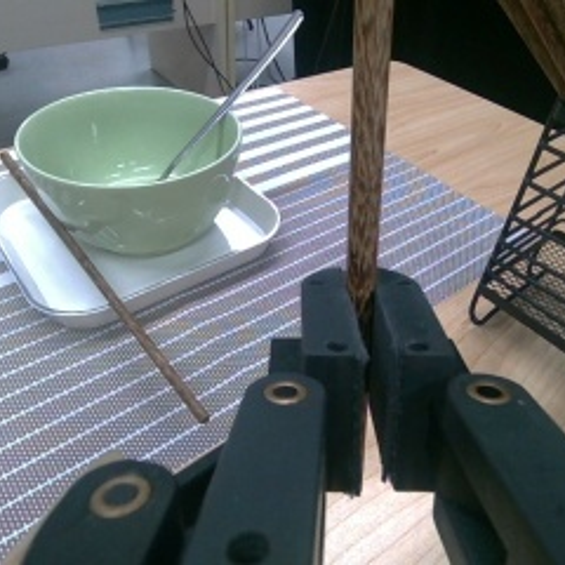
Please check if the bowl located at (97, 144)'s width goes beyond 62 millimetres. yes
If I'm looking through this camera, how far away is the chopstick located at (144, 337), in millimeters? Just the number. 233
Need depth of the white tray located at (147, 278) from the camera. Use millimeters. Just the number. 291
